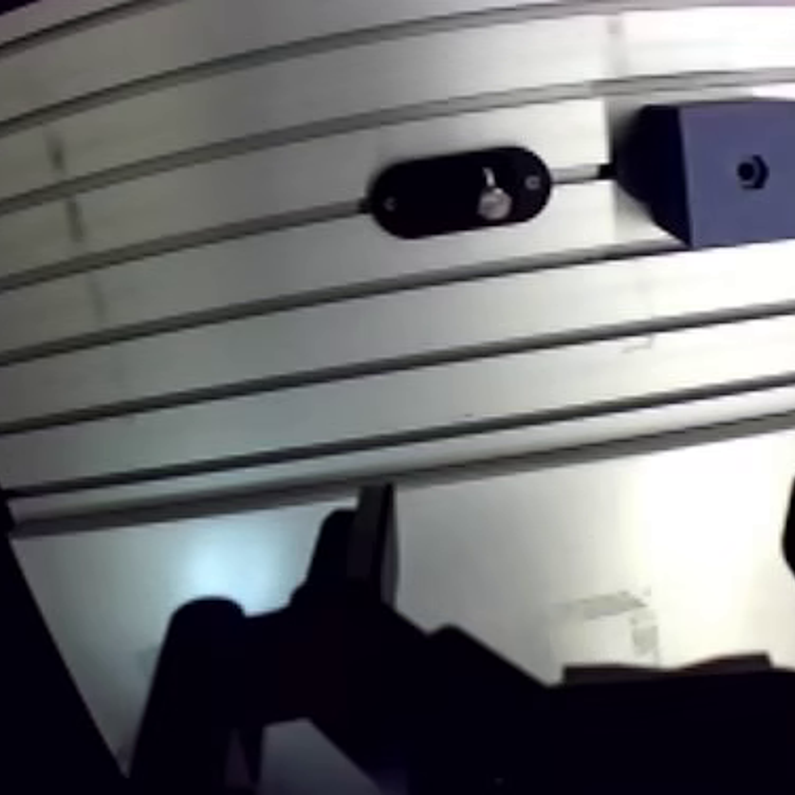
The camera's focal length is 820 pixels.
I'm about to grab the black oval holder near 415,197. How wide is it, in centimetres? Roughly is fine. 5
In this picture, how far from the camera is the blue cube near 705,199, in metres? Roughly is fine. 0.40
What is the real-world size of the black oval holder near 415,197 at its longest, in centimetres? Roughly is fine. 11
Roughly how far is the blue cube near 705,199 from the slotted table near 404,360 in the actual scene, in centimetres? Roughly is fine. 21
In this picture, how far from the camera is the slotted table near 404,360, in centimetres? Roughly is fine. 51
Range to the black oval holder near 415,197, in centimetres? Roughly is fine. 45
